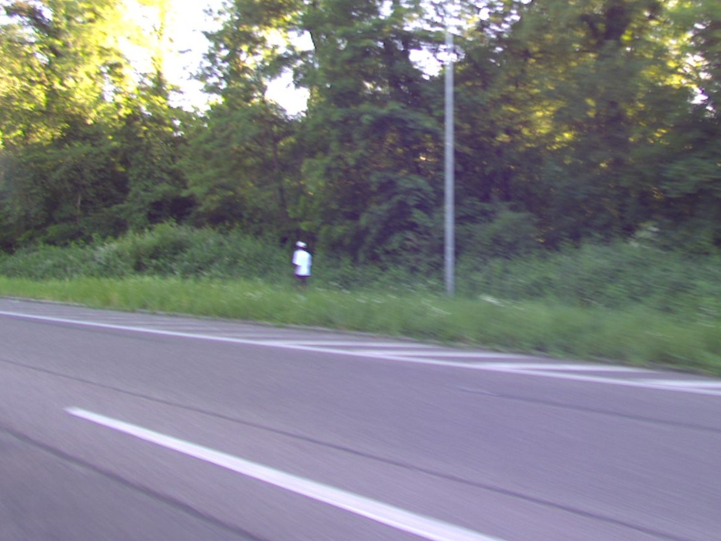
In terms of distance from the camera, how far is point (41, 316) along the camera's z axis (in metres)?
15.4

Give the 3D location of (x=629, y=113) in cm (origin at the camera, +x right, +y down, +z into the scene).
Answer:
(1032, -581, 2367)

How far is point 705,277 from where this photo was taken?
12.5m

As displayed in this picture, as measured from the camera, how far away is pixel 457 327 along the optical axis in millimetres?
11295

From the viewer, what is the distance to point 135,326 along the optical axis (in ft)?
43.3

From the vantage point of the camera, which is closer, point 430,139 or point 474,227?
point 474,227

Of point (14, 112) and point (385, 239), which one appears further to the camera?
point (14, 112)

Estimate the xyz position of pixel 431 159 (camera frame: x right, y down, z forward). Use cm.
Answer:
(278, -416, 2470)

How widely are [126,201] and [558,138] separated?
2382 centimetres

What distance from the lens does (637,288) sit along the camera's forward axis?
46.5 ft

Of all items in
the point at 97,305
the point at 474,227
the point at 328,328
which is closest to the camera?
the point at 328,328

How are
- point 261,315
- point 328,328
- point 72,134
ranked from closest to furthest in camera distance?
point 328,328 < point 261,315 < point 72,134

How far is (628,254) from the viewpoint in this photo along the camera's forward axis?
49.4ft

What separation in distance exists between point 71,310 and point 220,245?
9.58m

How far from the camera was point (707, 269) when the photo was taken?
43.5 ft

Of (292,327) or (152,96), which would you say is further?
(152,96)

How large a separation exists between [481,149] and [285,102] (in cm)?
1125

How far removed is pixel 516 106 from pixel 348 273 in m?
9.20

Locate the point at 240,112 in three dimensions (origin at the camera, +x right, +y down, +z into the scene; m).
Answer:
(-4.84, -6.28, 26.81)

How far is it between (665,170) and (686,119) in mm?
2642

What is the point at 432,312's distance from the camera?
469 inches

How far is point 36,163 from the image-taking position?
3865 cm

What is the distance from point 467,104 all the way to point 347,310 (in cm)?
1108
